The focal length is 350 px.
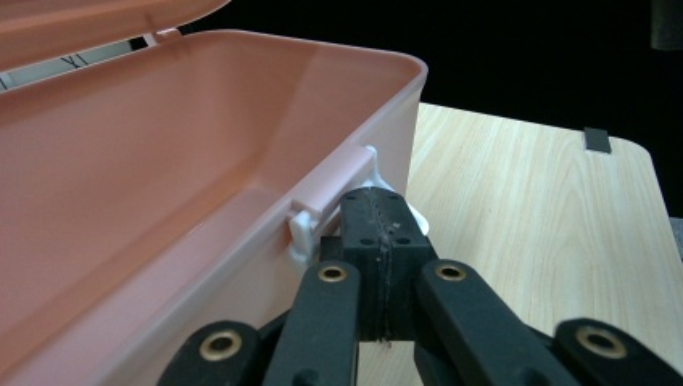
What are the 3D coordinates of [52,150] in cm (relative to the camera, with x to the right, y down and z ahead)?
(-14.5, -2.1, 17.4)

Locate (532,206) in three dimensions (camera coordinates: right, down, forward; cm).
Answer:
(15.4, 1.1, 28.0)

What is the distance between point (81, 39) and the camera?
0.17 m

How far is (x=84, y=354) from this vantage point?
0.19 m

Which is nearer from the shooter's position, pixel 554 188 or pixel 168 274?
pixel 168 274

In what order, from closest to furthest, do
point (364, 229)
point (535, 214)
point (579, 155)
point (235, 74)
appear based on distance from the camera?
point (364, 229) → point (235, 74) → point (535, 214) → point (579, 155)

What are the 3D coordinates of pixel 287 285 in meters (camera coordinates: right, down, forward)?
(-0.015, 0.025, 0.095)

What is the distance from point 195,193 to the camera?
261 millimetres

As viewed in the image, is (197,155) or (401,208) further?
(197,155)

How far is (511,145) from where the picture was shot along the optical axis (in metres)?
0.35

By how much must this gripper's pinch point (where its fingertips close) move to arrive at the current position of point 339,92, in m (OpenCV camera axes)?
(-0.011, -0.068, 0.098)

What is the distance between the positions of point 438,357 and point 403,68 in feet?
0.49

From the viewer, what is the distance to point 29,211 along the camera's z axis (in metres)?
0.17

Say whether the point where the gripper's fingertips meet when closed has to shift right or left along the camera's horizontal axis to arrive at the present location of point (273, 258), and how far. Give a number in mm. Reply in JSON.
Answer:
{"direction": "left", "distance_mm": 26}

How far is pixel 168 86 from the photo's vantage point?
0.22m

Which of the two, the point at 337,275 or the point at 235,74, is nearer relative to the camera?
the point at 337,275

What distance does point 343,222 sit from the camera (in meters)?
0.08

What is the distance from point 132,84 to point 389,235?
0.629 feet

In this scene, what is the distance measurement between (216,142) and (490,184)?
23.0 cm

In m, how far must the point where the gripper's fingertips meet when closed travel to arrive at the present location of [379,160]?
0.03

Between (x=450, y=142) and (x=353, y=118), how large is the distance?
0.18 m

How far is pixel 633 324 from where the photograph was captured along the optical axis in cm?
20.0

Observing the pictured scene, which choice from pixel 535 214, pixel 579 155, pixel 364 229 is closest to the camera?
pixel 364 229

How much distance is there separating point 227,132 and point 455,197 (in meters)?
0.19

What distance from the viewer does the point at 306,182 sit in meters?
0.08

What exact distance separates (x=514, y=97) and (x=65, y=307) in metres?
0.85

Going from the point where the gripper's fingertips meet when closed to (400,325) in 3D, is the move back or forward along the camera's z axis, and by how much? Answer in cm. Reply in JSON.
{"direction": "back", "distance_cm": 3.6}
